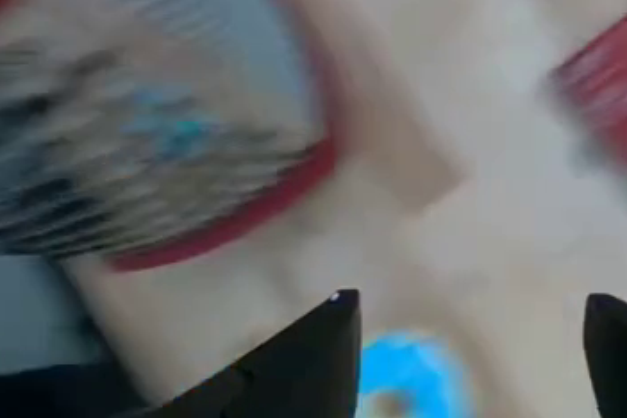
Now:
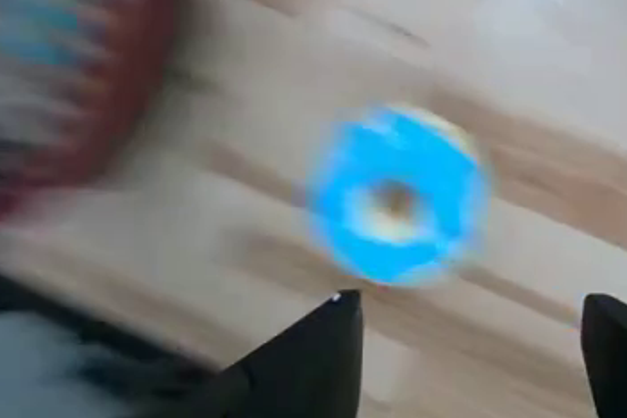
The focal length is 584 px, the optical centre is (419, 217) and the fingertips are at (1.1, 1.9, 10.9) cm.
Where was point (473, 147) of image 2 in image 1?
[465, 382]
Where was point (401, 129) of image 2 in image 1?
[417, 355]
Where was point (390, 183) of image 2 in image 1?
[393, 389]
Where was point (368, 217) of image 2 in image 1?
out of view
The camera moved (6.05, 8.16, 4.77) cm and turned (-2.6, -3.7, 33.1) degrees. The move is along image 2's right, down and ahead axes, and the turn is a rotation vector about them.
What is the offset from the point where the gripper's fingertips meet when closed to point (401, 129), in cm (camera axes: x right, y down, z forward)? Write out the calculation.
Same point in image 1: (417, 355)
Lens distortion: small
With the camera's turn undone = (417, 355) rotated by (2.6, 3.7, -33.1) degrees = (521, 298)
Shift in y = 298 − 129 = 169 px
Pixels from centre = 298 − 217 = 81 px
Depth = (focal length × move down − pixels from centre × move ahead) ÷ shift = (584 × 8.16 − 81 × 4.77) ÷ 169 = (4765.44 − 386.37) ÷ 169 = 4379.07 ÷ 169 = 25.9 cm
Right of the camera = (x − centre x) × depth ÷ focal length = (401 − 419) × 25.9 ÷ 584 = -0.8 cm
Down from the camera = (y − centre y) × depth ÷ focal length = (129 − 217) × 25.9 ÷ 584 = -3.9 cm
Offset = (right, down, depth) − fingertips = (-0.8, -3.9, 25.9) − (1.1, 1.9, 10.9) = (-1.9, -5.8, 15.0) cm
If I closed now, would that point be between the fingertips? no
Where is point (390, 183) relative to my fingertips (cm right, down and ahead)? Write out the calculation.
Same point in image 1: (393, 389)
Lens distortion: small
With the camera's turn undone = (393, 389) rotated by (2.6, 3.7, -33.1) degrees = (519, 339)
Shift in y = 339 − 183 = 156 px
Pixels from centre = 339 − 217 = 122 px
Depth = (focal length × move down − pixels from centre × move ahead) ÷ shift = (584 × 8.16 − 122 × 4.77) ÷ 156 = (4765.44 − 581.94) ÷ 156 = 4183.5 ÷ 156 = 26.8 cm
Right of the camera = (x − centre x) × depth ÷ focal length = (390 − 419) × 26.8 ÷ 584 = -1.3 cm
Down from the camera = (y − centre y) × depth ÷ focal length = (183 − 217) × 26.8 ÷ 584 = -1.6 cm
Offset = (right, down, depth) − fingertips = (-1.3, -1.6, 26.8) − (1.1, 1.9, 10.9) = (-2.4, -3.5, 15.9) cm
If I closed now, would that point be between the fingertips? no
